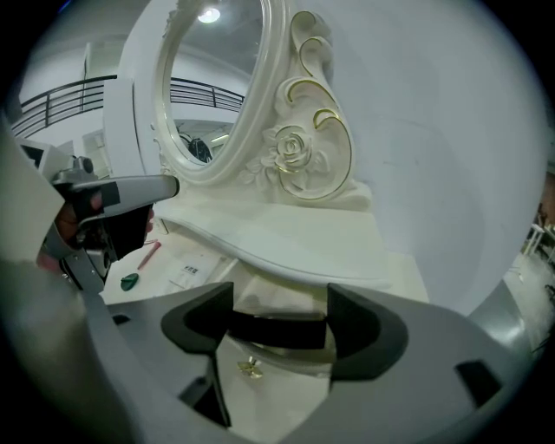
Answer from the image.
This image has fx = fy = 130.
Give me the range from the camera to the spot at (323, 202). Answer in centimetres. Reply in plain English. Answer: The depth of the spot at (323, 202) is 19.6 cm.
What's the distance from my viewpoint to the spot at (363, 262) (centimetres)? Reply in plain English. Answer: The camera is separated from the spot at (363, 262) by 10.1 cm.
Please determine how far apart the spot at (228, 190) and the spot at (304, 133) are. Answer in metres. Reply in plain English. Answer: The distance separating the spot at (228, 190) and the spot at (304, 133) is roughly 0.205 m.
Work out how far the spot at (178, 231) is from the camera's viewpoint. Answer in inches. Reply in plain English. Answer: Along the camera's viewing axis, the spot at (178, 231) is 15.3 in out.
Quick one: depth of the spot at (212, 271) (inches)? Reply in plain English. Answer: From the lens, the spot at (212, 271) is about 8.8 in away.
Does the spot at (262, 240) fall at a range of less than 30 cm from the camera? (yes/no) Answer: yes
